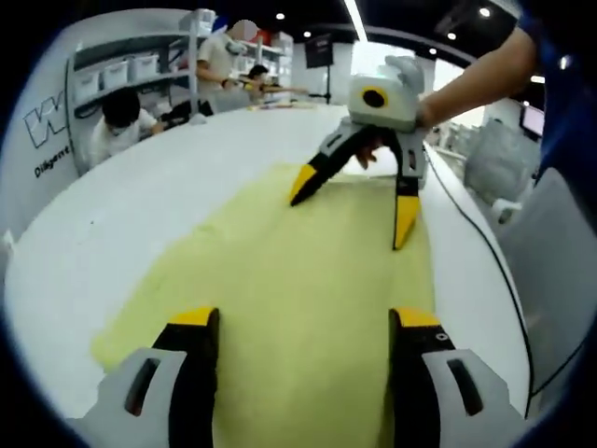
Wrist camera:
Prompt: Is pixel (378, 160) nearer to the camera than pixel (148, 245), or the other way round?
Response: Pixel (148, 245).

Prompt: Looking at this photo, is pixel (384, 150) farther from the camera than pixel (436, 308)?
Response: Yes.

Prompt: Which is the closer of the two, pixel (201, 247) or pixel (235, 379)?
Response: Pixel (235, 379).

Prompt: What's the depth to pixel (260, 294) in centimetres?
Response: 13.3 cm.

